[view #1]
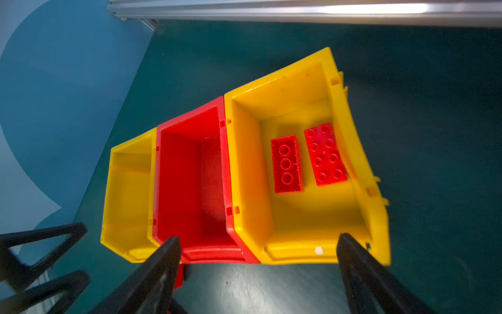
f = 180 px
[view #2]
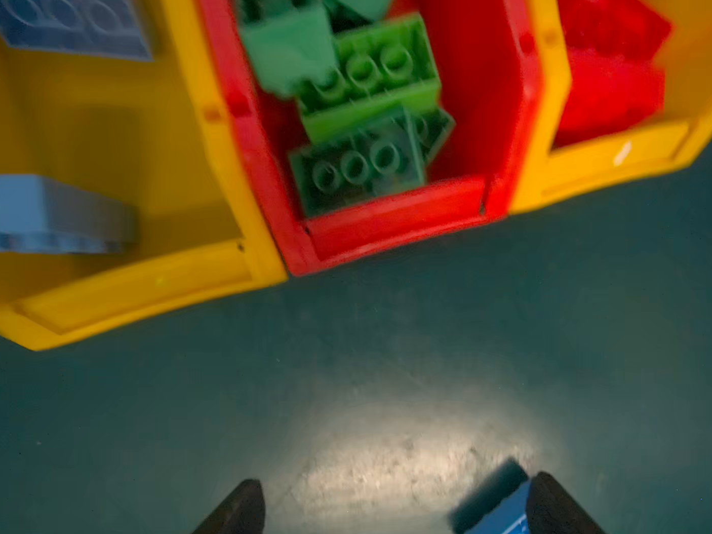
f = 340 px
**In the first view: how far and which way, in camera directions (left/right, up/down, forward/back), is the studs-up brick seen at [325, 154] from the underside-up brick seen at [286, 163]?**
right: 4.0 centimetres; up: 1.1 centimetres; back: 2.0 centimetres

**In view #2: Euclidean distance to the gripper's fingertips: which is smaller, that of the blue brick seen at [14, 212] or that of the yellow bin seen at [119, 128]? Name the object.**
the blue brick

